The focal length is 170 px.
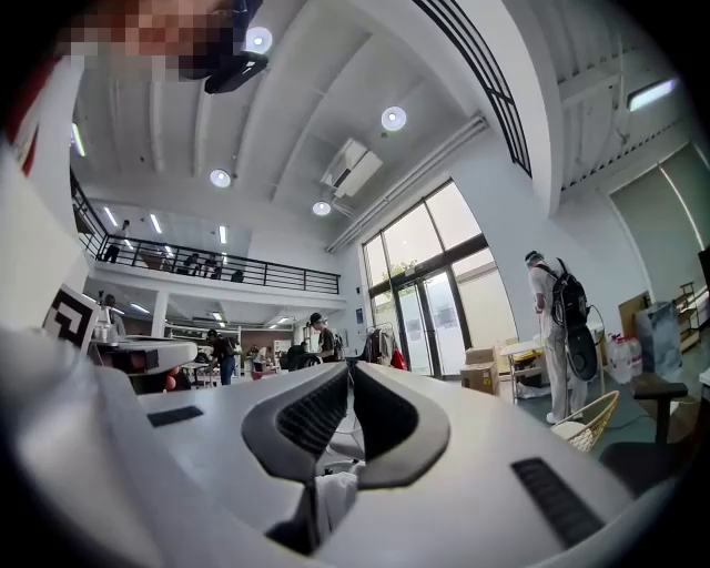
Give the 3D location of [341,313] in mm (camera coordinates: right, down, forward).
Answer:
(-507, 1143, 5910)

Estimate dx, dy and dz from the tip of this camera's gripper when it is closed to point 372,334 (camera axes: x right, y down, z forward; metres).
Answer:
(0.463, 1.370, 4.250)

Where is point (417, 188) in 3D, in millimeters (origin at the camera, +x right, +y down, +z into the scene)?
(1631, -2449, 3881)

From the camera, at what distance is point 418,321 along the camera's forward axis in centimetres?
394.1

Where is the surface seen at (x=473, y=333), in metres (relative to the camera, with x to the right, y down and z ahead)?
(2.414, 1.061, 2.925)

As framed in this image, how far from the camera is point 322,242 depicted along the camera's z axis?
635.9 centimetres

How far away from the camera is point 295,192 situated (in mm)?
4999

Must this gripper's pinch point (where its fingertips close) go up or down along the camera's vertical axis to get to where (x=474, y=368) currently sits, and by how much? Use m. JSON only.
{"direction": "down", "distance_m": 1.303}

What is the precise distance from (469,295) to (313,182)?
532.8 centimetres

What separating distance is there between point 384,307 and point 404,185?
11.158 feet

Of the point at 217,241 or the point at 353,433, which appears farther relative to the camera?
the point at 217,241

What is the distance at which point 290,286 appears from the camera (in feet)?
16.885

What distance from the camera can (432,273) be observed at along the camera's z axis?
377.4 cm

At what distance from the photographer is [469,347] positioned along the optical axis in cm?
292.3

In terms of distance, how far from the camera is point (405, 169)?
398.8 centimetres

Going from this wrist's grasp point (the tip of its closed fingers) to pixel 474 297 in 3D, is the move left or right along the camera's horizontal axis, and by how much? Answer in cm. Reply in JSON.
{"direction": "right", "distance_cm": 245.9}

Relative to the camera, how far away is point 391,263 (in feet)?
15.648

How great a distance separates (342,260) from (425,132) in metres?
4.885

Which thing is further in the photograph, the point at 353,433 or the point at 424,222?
the point at 424,222

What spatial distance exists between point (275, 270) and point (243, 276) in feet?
3.321

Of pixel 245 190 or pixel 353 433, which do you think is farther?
pixel 245 190

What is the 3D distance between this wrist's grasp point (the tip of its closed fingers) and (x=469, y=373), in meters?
3.022

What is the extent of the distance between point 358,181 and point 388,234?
1797mm

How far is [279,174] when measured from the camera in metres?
4.348

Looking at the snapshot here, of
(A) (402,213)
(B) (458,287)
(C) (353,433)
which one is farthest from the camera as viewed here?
(A) (402,213)

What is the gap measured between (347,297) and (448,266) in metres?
3.362

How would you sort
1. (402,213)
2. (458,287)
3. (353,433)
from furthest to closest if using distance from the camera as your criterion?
(402,213), (458,287), (353,433)
